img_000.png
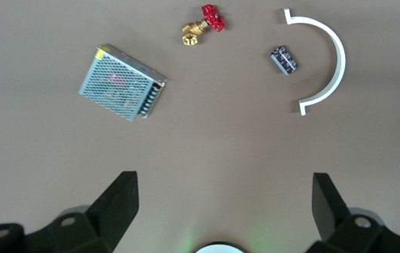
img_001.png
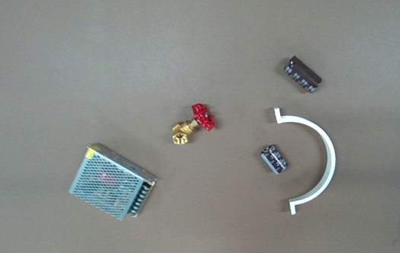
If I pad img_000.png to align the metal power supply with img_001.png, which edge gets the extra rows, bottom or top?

top

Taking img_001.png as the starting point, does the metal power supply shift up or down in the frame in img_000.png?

up

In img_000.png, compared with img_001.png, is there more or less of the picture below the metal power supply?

more

